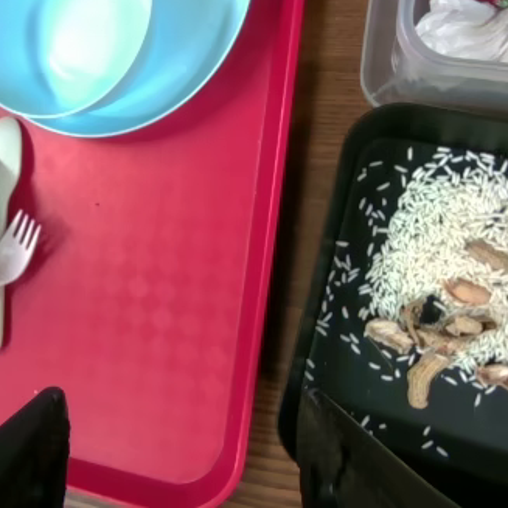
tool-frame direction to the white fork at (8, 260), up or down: down
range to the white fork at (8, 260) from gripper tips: 257 mm
